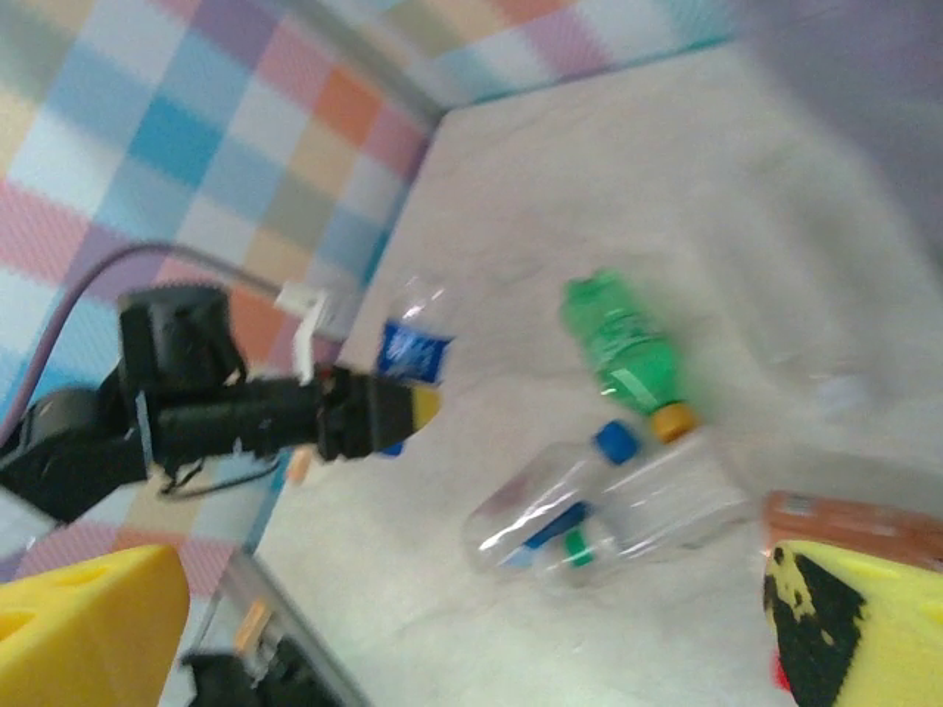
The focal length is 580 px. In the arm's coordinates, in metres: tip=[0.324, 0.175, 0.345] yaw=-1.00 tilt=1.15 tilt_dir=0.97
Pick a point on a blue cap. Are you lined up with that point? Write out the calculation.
Blue cap: pixel (616, 442)
Where the gripper would land if lowered straight down: (881, 660)
Gap right in the image ≈ -0.117 m
Gap up in the image ≈ 0.145 m
Image right, in the arm's axes = (cos(yaw), sin(yaw)) = (cos(-1.00), sin(-1.00)) = (0.540, -0.841)
Image up, in the arm's axes = (-sin(yaw), cos(yaw)) = (0.841, 0.540)
Move = gap right · image right + gap up · image up = -0.117 · (0.540, -0.841) + 0.145 · (0.841, 0.540) = (0.059, 0.177) m
Goal = tip + move = (0.324, 0.175) + (0.059, 0.177) = (0.383, 0.352) m
Distance to move = √(0.059² + 0.177²) = 0.187 m
Lined up (within 0.02 m)? 0.187 ≥ 0.02, so no
